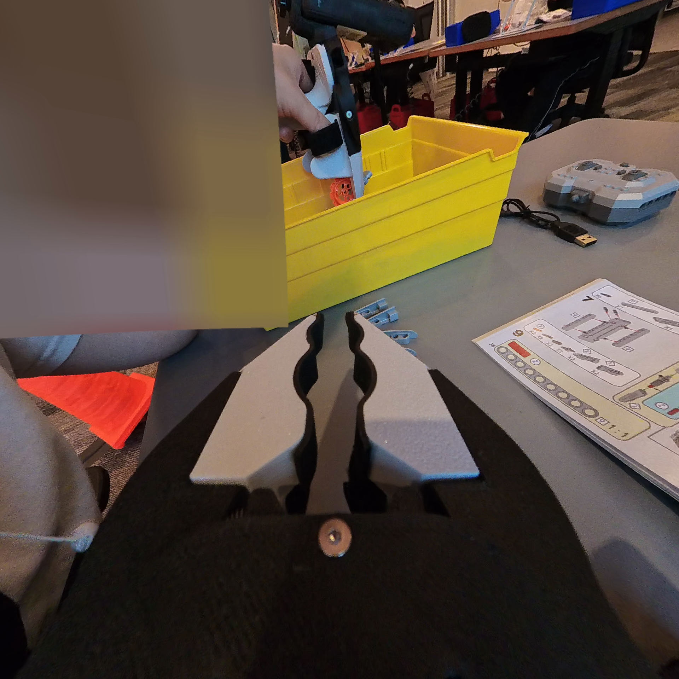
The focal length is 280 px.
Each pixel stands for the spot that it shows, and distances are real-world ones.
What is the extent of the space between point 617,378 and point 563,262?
0.452 ft

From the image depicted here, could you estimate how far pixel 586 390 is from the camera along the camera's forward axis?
0.580 feet

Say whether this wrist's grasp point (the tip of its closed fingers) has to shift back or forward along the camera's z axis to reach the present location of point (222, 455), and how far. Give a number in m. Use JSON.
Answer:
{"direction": "back", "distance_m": 0.085}

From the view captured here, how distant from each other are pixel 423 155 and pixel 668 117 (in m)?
3.05

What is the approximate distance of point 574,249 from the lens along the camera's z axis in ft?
0.90

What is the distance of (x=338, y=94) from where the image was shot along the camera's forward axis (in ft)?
0.92

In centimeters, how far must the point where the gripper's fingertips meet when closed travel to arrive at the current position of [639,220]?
33.8

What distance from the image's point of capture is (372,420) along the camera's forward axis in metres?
0.08

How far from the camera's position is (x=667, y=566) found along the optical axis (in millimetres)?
123

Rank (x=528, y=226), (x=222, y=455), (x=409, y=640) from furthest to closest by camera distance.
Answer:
(x=528, y=226)
(x=222, y=455)
(x=409, y=640)

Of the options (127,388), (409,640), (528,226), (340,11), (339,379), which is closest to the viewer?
(409,640)

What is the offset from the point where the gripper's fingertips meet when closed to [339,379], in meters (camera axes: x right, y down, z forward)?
(0.001, 0.047, 0.084)

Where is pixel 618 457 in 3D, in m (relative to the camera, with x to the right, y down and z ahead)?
(0.144, 0.061, 0.148)

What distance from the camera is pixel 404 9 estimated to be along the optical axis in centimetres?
27.5

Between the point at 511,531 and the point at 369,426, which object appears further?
the point at 369,426

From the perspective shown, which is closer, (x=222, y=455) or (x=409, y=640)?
(x=409, y=640)

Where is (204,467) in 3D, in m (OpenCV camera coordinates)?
(-0.031, 0.030, 0.066)

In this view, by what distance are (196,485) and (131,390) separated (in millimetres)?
1378

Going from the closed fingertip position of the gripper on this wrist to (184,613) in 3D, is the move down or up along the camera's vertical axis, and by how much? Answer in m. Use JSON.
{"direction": "down", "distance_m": 0.054}

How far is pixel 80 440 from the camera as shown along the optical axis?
4.110ft

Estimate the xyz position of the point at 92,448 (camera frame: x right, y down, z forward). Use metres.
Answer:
(-1.039, 0.459, 1.199)

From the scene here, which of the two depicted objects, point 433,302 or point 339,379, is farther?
point 433,302

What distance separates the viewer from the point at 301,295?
0.28 m

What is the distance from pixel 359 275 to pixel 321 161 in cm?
14.8

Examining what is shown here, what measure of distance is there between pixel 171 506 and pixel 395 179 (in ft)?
1.53

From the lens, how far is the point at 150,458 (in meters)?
0.07

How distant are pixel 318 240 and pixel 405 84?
339.9cm
